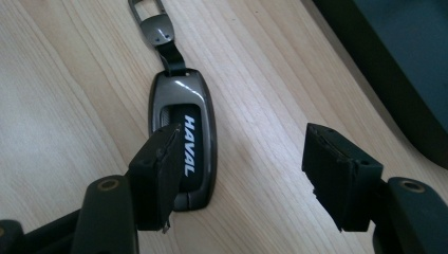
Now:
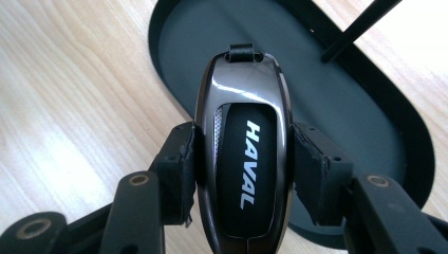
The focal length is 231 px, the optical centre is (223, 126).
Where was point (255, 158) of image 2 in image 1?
moved
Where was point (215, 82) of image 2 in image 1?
moved
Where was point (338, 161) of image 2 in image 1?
on the gripper
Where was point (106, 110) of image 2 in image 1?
out of view
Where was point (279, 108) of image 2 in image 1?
moved
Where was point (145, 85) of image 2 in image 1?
out of view
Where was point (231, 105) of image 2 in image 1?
moved
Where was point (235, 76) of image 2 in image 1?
moved
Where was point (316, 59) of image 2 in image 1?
out of view
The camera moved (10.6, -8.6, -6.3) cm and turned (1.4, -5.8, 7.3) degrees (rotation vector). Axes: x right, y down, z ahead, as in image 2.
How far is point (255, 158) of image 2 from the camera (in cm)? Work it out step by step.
In image 1: it moved, so can't triangulate
Depth: about 8.8 cm
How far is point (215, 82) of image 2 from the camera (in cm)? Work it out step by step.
In image 1: it moved, so can't triangulate
Depth: about 9.1 cm
